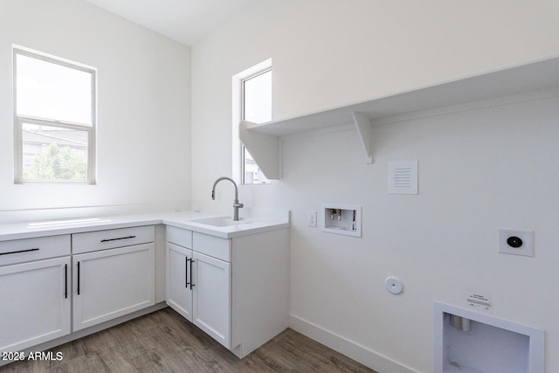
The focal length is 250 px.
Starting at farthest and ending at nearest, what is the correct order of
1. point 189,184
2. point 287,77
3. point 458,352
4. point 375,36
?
point 189,184
point 287,77
point 375,36
point 458,352

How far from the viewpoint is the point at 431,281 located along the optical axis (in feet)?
4.53

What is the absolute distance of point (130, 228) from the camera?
6.88ft

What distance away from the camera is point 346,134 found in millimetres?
1724

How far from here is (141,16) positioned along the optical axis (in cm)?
257

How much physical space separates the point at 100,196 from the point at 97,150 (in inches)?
17.1

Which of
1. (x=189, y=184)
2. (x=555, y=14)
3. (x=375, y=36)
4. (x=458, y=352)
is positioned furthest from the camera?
(x=189, y=184)

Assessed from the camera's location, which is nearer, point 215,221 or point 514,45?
point 514,45

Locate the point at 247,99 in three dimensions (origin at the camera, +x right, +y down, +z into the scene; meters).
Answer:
(-0.32, -0.89, 2.59)

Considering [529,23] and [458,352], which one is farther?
[458,352]

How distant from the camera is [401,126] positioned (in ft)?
4.87

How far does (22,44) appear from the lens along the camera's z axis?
2.05 meters

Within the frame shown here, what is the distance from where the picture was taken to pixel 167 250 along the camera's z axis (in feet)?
7.42

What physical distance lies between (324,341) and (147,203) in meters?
2.20

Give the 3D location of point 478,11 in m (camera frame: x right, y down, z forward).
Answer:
(0.97, -0.85, 1.25)

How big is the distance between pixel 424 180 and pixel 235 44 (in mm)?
2171

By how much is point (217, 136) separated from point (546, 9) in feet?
8.14

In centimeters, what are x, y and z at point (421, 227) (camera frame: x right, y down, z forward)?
(79, 23, 141)

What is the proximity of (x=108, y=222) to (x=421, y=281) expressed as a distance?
2.26 metres

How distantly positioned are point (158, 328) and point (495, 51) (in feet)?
9.19

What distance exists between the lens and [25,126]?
6.95ft

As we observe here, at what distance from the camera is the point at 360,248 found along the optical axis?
1660 millimetres

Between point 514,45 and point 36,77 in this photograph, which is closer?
point 514,45
